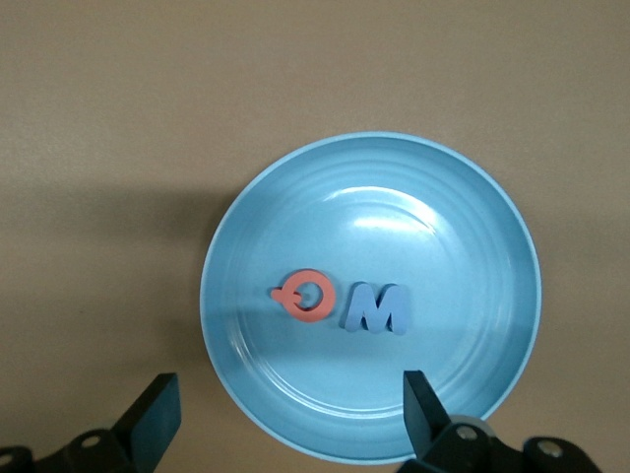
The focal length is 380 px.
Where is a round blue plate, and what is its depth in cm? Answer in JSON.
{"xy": [492, 245], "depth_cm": 23.4}
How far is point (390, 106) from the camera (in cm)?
23.5
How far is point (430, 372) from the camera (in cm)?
24.6
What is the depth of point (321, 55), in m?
0.231
